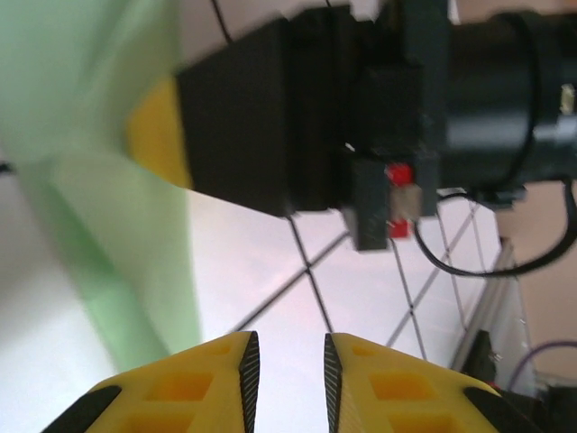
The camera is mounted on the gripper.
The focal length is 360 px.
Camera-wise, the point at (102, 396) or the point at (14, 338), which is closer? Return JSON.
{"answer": "point at (102, 396)"}

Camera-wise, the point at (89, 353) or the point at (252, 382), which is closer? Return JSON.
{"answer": "point at (252, 382)"}

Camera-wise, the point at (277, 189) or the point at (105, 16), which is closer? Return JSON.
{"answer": "point at (277, 189)"}

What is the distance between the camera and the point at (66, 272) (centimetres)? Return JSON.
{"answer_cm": 12.0}

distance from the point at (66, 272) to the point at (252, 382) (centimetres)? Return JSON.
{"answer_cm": 7.8}

